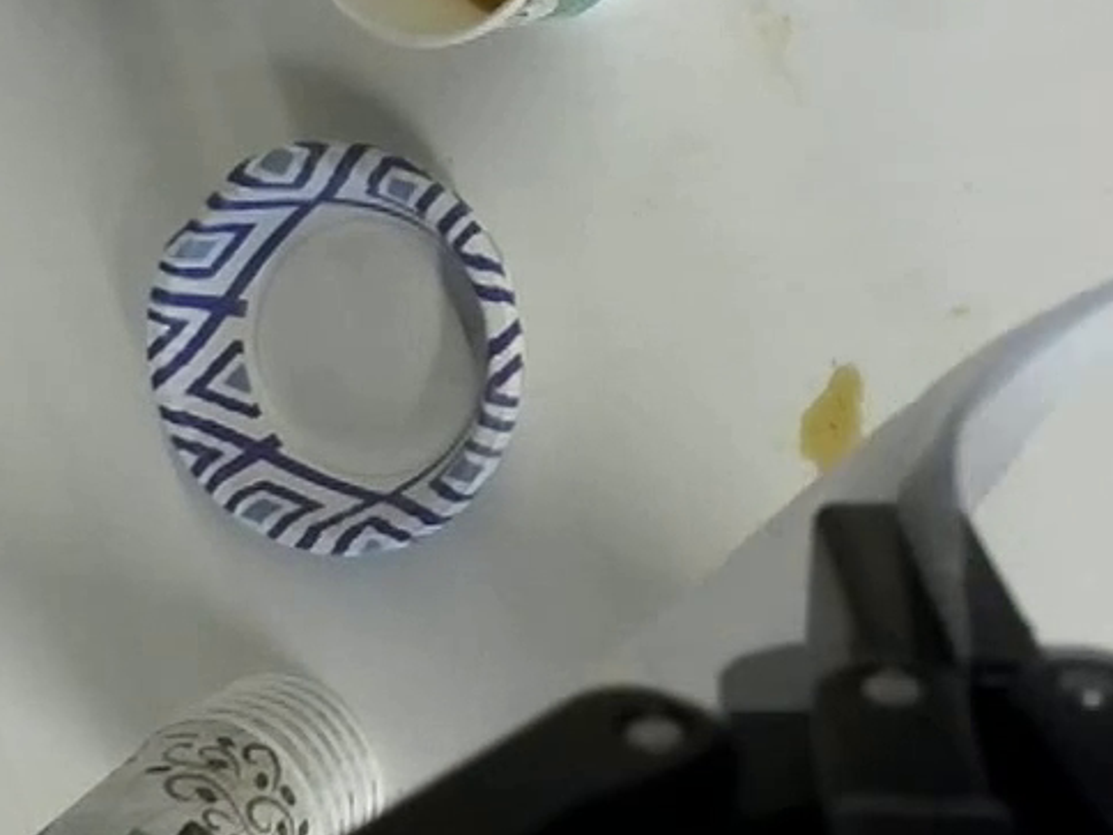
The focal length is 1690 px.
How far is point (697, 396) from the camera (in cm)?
60.7
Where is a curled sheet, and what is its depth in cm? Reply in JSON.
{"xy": [927, 488], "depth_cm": 16.5}
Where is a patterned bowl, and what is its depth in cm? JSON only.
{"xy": [336, 334], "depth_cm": 64.0}
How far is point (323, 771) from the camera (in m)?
0.645
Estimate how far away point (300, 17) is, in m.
0.628
